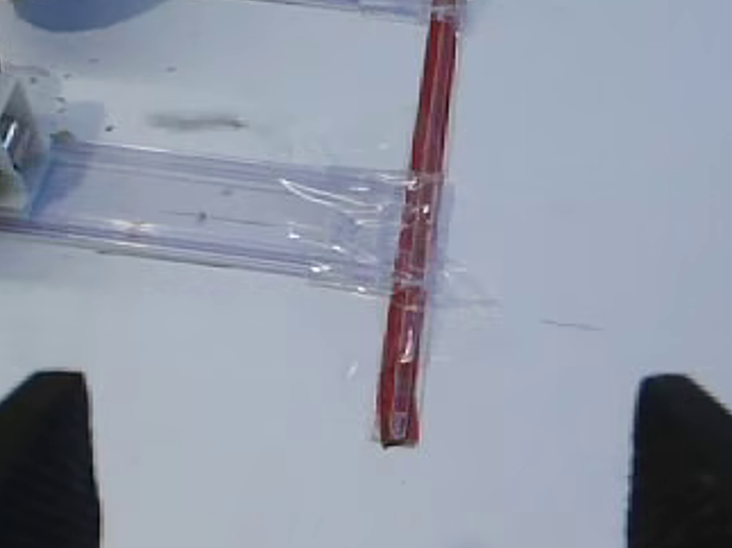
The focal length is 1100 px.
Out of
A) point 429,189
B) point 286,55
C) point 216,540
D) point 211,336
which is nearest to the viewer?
point 216,540

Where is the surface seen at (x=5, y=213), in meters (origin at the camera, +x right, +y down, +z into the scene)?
(-0.108, -0.018, 0.332)

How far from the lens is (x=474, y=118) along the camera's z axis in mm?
359

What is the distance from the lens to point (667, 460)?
0.11 metres

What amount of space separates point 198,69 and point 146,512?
5.87 inches

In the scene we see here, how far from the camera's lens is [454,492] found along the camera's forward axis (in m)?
0.30

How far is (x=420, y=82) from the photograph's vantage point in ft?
1.20

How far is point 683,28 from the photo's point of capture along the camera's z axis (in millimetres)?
382

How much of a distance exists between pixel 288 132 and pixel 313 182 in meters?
0.02

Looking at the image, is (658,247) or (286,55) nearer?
(658,247)

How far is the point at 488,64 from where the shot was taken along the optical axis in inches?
14.60

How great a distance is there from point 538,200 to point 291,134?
8.1cm

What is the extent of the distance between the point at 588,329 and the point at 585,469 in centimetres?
4.2

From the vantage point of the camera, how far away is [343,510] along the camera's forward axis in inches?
11.58

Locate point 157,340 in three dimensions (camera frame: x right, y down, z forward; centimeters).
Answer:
(-5.9, 1.9, 31.6)

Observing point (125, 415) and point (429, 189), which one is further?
point (429, 189)

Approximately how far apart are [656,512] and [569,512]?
19.0 centimetres

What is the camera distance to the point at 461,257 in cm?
33.3

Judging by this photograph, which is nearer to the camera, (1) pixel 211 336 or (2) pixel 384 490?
(2) pixel 384 490

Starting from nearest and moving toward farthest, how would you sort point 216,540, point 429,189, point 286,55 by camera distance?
point 216,540, point 429,189, point 286,55

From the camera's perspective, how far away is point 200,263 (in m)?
0.33

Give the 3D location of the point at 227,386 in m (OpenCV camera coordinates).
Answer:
(-0.038, 0.031, 0.310)

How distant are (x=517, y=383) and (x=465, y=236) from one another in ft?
0.16
